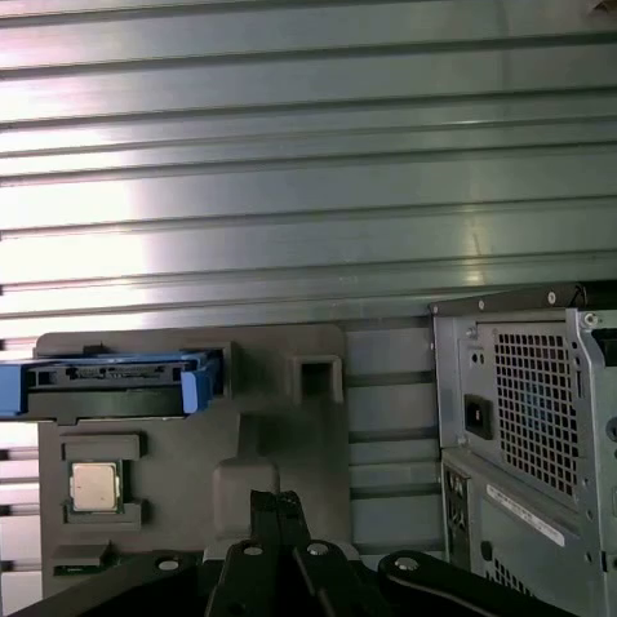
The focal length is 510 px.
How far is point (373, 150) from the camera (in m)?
0.37
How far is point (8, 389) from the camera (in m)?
0.21
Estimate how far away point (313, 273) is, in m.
0.37
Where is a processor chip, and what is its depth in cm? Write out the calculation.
Position in the image: (94, 480)
Endpoints: (70, 487), (119, 487)
Apparent size = 119 - 70 = 49 px
Physical size ≈ 3.3 cm
Depth = focal length · physical size / apparent size = 510 · 3.3 / 49 = 34.3 cm
